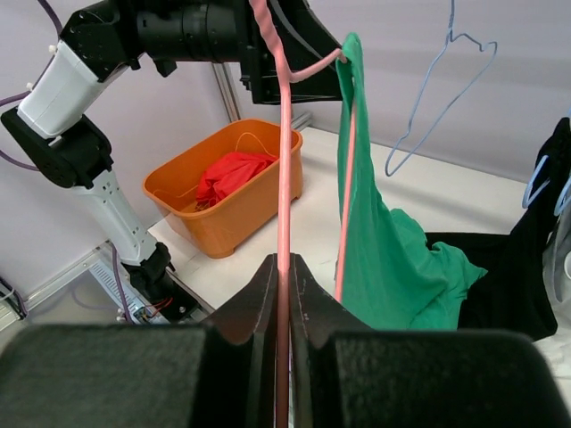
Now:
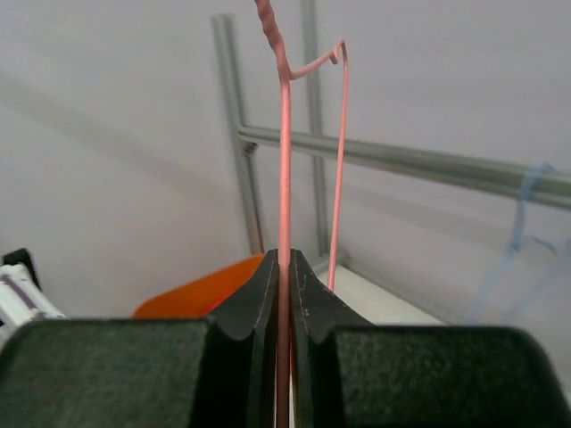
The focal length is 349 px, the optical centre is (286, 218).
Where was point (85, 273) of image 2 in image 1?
hidden
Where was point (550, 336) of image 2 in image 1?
[477, 137]
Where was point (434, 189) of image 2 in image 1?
[381, 30]
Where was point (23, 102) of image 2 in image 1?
out of view
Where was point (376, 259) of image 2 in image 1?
[336, 111]
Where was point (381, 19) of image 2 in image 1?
out of view
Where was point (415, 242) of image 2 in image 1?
[369, 86]
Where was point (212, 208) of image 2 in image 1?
[182, 83]
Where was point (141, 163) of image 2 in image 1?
hidden
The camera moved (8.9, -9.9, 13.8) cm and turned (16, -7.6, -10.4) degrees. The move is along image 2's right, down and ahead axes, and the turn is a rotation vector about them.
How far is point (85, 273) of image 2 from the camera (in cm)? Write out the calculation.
In image 1: hidden, so can't triangulate
Estimated depth ≈ 78.4 cm
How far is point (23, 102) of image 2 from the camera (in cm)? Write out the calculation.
In image 1: out of view, so can't triangulate
Estimated depth ≈ 63.1 cm
